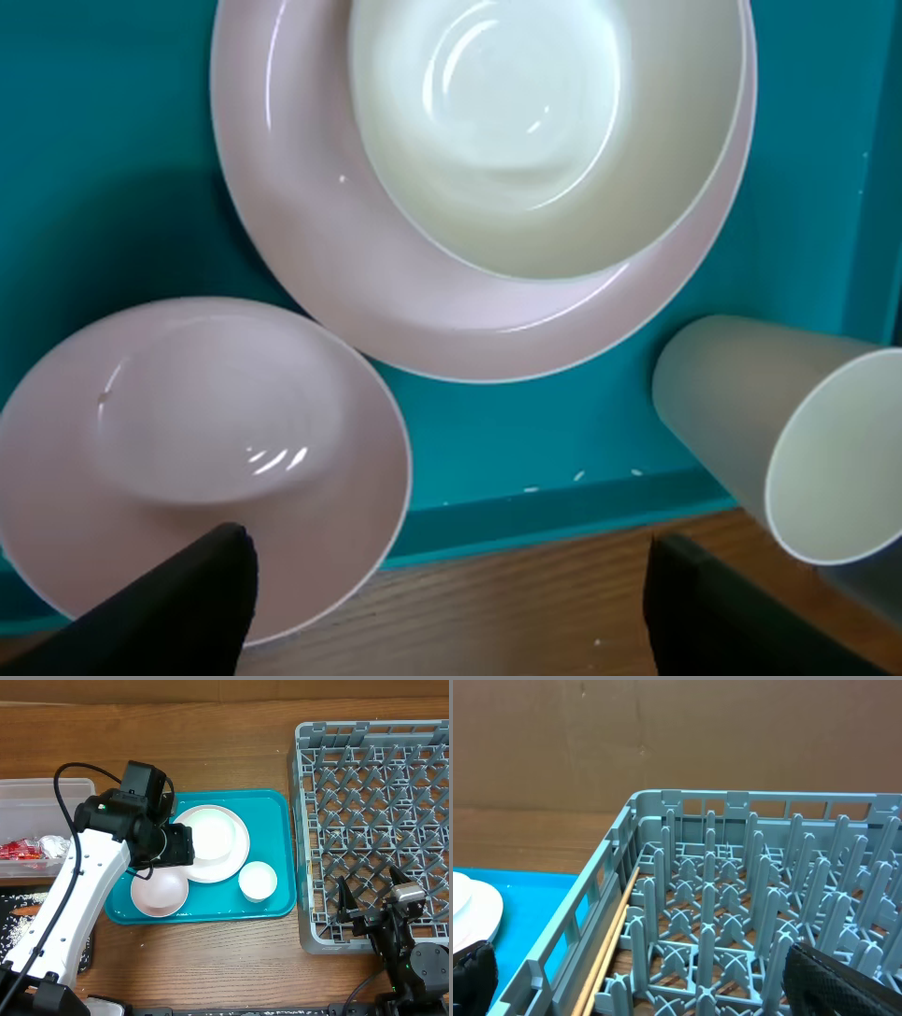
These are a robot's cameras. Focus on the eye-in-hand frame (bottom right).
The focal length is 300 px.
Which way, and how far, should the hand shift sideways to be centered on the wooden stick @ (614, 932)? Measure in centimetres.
2.7 cm left, roughly.

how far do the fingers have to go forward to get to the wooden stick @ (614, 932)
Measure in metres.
0.177 m forward.

